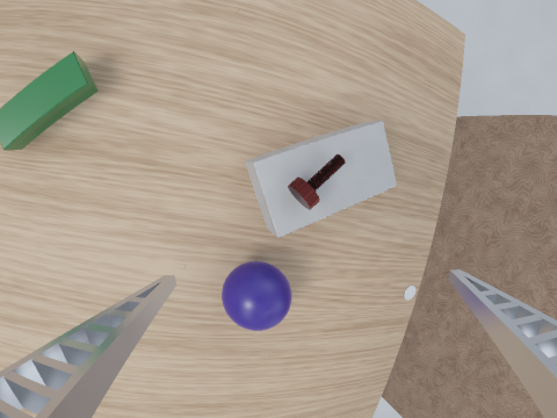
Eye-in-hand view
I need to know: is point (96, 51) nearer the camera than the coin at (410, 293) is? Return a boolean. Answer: True
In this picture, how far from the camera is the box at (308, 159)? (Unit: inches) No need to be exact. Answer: 9
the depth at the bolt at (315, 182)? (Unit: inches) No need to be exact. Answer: 9
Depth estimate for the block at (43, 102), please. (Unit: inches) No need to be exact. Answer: 6
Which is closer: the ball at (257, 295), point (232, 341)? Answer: ball at (257, 295)
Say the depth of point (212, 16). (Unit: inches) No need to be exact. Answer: 9
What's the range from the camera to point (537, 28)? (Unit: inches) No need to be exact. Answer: 51
